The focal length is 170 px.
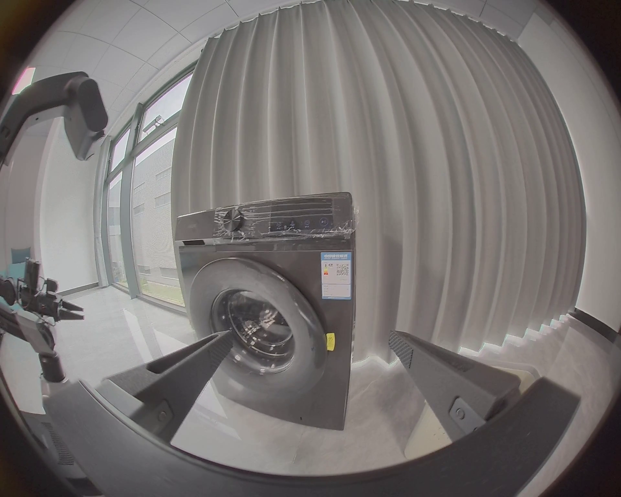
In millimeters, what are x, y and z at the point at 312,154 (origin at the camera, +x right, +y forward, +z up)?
(9, 766, 461)

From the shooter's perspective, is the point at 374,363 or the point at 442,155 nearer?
the point at 442,155

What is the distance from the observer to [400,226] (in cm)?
70.2

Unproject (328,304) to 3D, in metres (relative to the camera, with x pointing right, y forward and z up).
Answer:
(0.043, 0.381, -0.132)

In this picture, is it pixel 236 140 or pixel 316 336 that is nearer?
pixel 316 336

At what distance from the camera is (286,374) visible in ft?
1.481

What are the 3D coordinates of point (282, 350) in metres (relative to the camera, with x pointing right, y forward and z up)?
(-0.095, 0.524, -0.355)

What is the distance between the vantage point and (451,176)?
0.603 meters

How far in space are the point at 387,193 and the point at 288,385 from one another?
2.858 ft

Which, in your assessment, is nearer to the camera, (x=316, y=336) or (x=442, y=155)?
(x=316, y=336)

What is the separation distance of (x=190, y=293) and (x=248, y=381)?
0.387m

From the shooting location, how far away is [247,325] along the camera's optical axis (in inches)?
22.35

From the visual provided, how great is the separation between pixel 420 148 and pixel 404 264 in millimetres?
574

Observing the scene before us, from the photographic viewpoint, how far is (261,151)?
85.0cm

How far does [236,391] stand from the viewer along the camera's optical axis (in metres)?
0.538

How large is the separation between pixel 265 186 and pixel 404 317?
1016 mm

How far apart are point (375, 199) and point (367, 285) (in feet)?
1.379

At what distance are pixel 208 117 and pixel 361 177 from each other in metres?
1.107

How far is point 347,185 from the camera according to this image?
76.3cm

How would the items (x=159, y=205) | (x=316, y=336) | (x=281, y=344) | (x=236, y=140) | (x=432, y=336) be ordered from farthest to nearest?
(x=159, y=205) → (x=236, y=140) → (x=432, y=336) → (x=281, y=344) → (x=316, y=336)

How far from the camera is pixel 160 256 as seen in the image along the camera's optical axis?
1.504m

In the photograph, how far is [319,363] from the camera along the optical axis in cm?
41.1

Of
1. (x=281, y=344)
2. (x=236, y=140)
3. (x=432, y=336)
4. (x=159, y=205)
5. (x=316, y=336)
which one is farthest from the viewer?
(x=159, y=205)
